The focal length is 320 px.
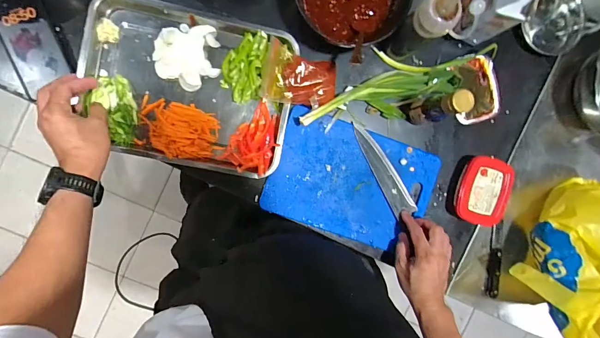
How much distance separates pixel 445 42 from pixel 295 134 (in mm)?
315

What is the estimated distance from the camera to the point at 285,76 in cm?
53.7

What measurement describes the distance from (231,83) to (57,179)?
0.29m

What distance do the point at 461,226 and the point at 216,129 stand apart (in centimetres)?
49.6

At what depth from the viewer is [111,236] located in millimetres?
1321

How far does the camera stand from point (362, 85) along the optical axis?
0.58 meters

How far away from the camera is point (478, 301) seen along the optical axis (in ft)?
2.10

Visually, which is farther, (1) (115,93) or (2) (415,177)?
(2) (415,177)

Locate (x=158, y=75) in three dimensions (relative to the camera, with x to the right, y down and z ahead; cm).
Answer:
(-23.9, -15.7, 54.7)

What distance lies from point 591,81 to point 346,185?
1.541ft

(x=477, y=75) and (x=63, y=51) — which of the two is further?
(x=477, y=75)

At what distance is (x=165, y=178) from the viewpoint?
1326 mm

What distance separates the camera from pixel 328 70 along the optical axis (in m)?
0.55

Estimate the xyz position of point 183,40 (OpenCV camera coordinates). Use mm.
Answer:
(-194, -213, 535)

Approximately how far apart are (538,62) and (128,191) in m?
1.39

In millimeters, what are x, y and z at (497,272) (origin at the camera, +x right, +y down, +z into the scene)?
(385, 201, 630)

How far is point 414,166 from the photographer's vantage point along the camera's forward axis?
602 mm

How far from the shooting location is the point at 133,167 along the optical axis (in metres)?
1.32

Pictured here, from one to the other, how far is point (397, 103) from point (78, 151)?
1.669 ft

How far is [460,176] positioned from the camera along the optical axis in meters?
0.60
